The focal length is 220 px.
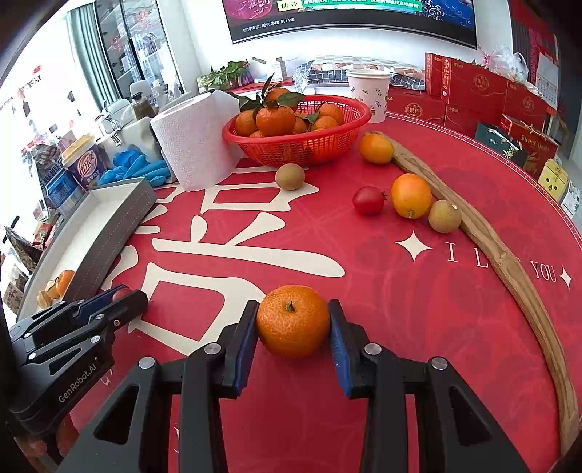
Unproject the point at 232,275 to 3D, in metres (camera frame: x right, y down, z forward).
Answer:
(-0.043, 0.019, 0.155)

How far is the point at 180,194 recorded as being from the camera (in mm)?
242

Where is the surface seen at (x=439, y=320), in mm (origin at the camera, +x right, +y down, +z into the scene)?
(88, 43, 110)

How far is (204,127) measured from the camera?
0.625 ft

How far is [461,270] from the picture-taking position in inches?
4.97

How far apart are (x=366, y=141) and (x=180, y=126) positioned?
0.615 feet

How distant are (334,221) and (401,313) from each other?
0.087 meters

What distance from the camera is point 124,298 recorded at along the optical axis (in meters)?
0.124

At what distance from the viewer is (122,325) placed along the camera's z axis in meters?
0.115

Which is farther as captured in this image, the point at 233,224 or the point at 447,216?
the point at 233,224

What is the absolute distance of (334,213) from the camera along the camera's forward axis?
0.178m

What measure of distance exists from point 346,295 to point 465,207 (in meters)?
0.134

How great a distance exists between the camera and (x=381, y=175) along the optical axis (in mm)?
202

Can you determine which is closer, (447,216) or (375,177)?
(447,216)

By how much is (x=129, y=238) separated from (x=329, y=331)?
23.9 cm

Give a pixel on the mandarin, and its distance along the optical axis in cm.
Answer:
(293,320), 9.3 cm

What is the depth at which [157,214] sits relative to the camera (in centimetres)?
22.5

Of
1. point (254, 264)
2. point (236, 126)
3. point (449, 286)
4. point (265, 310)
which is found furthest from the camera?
point (236, 126)
